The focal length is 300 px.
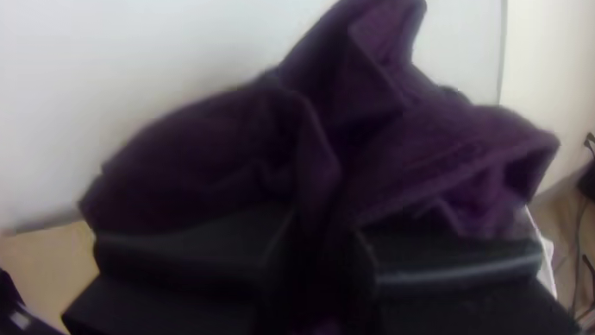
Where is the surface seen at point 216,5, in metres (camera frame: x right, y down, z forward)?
(-0.117, -0.219, 0.356)

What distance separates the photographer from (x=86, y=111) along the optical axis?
444 mm

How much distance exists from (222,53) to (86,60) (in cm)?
24.2

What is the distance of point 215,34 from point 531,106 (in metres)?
0.743

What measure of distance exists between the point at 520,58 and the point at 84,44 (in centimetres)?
83.2

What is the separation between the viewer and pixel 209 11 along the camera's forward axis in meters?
0.362

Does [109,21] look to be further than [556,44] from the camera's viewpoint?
No

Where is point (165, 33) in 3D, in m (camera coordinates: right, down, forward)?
(-0.199, -0.189, 0.374)

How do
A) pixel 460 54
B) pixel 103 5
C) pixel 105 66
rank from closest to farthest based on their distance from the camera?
pixel 103 5 → pixel 105 66 → pixel 460 54

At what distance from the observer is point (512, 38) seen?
0.430 metres

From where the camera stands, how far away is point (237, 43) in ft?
1.322

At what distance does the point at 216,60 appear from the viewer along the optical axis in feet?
1.373

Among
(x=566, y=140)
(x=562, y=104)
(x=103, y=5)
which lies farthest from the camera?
(x=566, y=140)

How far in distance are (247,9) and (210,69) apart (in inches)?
4.43

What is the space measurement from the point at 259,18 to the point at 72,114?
40.2 cm

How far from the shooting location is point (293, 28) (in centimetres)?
39.7

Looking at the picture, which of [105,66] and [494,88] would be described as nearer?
[105,66]

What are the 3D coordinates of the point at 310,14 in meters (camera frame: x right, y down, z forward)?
(0.015, -0.217, 0.383)

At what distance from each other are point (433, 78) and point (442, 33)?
9.2 centimetres

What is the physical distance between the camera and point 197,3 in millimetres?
350

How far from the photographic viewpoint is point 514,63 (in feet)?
1.557

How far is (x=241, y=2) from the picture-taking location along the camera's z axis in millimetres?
358

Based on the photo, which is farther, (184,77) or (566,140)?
(566,140)
